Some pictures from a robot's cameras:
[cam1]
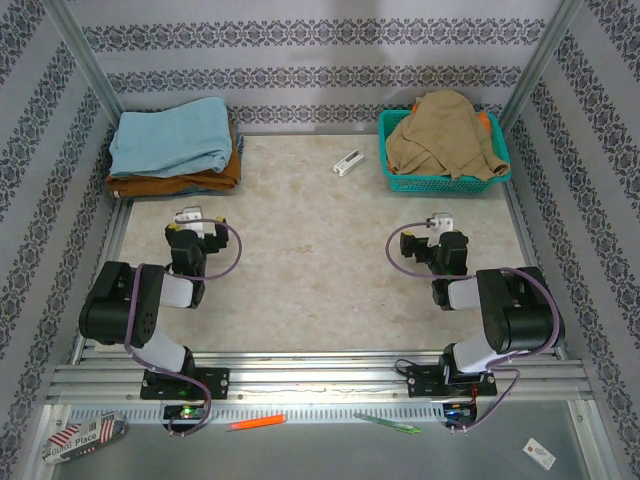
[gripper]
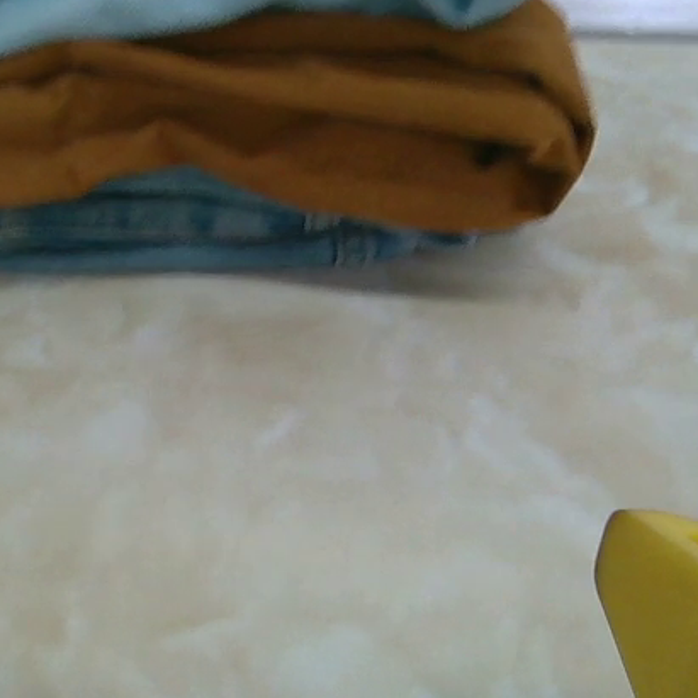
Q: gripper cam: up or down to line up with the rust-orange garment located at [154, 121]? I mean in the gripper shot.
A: up
